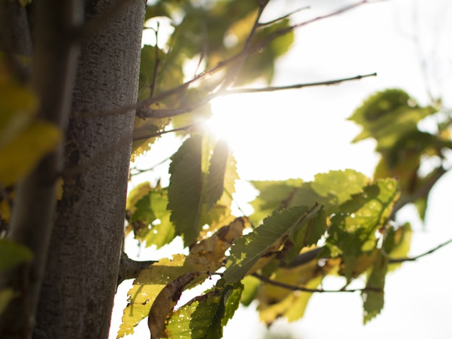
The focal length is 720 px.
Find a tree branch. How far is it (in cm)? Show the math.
Position in the image: (221, 93)
Edge pixels: (137, 114), (374, 72)
Size in pixels = √((374 − 137)² + (114 − 72)²) = 241 px
Actual size ≈ 15.5 cm
Depth = focal length × actual size ÷ size in pixels = 720 × 15.5 ÷ 241 = 46.3 cm
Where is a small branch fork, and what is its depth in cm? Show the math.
Position in the image: (308, 289)
Edge pixels: (251, 274), (382, 290)
Size in pixels = √((382 − 251)² + (290 − 274)²) = 132 px
Actual size ≈ 10.0 cm
Depth = focal length × actual size ÷ size in pixels = 720 × 10.0 ÷ 132 = 54.5 cm
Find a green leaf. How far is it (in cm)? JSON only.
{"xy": [194, 334], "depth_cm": 46.3}
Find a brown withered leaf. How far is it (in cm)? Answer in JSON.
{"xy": [167, 304], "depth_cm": 44.9}
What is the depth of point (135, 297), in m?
0.48
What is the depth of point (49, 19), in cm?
31.5
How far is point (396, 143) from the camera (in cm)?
72.0
